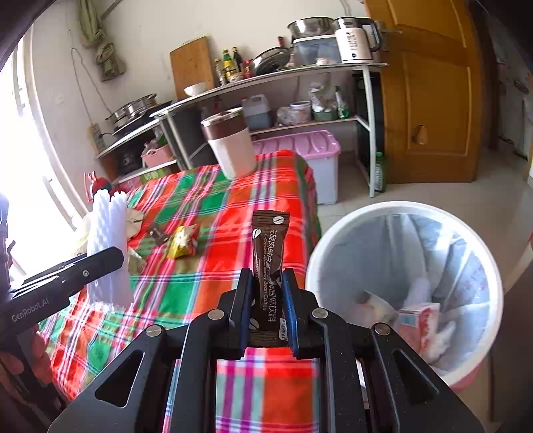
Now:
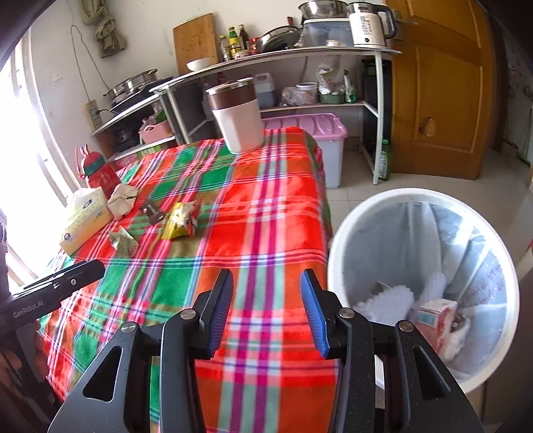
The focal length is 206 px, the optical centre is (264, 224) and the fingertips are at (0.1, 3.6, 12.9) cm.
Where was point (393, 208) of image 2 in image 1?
[372, 221]
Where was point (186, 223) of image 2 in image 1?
[187, 244]
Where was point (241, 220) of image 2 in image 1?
[235, 240]
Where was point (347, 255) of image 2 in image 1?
[325, 267]
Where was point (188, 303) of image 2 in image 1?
[190, 311]
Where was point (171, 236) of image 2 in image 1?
[175, 255]
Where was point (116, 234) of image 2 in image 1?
[126, 254]
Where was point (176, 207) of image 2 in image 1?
[179, 230]
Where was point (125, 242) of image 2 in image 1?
[134, 261]
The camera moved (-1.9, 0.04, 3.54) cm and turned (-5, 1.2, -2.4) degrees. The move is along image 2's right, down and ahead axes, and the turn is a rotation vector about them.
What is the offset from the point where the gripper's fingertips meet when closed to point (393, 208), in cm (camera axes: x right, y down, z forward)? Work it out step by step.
Match in image 1: (372, 221)
Lens distortion: too large to triangulate
Depth ≈ 21.8 cm
Right of the camera ≈ 15.9 cm
Down from the camera ≈ -2.0 cm
From the fingertips = (right, down, depth) − fingertips = (15.9, -2.0, 21.8) − (0.1, 3.6, 12.9) = (15.8, -5.6, 8.9) cm
If I closed now, would that point be between the fingertips? no
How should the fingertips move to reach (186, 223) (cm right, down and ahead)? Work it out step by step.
Match in image 1: (187, 244)
Lens distortion: small
Corrected for the turn = (187, 244) rotated by (5, -1.2, 2.4) degrees = (182, 223)
Parallax in x = 182 − 186 = -4 px, too small to triangulate
Depth ≈ 21.7 cm
Right of the camera ≈ -8.7 cm
Down from the camera ≈ -0.1 cm
From the fingertips = (right, down, depth) − fingertips = (-8.7, -0.1, 21.7) − (0.1, 3.6, 12.9) = (-8.8, -3.7, 8.8) cm
If I closed now, would that point be between the fingertips? no
